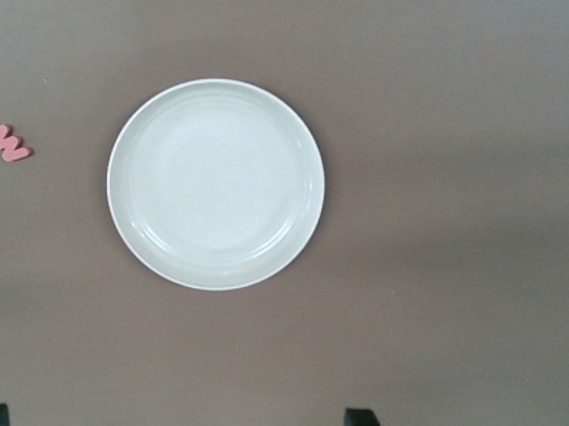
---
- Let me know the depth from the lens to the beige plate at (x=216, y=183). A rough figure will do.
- 534mm
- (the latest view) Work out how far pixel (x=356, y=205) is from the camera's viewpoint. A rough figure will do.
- 556mm
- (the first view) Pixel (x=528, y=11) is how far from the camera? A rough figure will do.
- 520mm
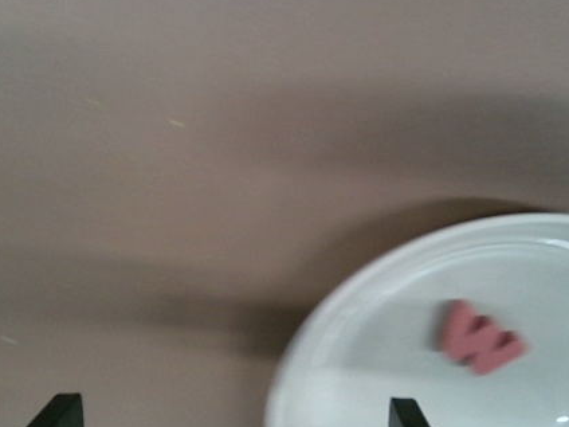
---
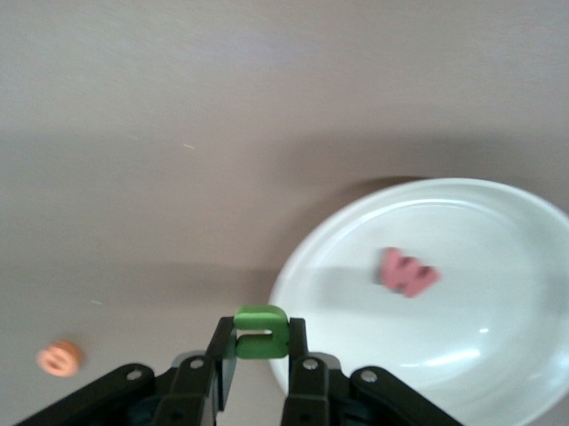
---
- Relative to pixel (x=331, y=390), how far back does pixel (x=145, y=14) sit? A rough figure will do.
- 72mm
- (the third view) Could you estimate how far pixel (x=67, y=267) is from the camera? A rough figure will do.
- 235mm
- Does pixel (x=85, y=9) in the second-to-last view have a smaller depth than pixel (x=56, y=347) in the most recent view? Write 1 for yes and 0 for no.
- 1
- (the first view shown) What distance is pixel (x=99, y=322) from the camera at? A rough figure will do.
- 570mm
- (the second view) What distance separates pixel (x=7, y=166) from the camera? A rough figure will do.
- 211mm
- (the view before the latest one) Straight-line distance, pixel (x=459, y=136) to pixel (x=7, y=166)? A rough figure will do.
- 182mm
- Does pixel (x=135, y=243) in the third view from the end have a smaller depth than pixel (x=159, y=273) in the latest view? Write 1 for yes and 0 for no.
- 0
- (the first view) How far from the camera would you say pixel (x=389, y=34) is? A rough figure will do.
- 515mm
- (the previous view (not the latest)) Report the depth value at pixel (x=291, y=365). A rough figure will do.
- 212mm
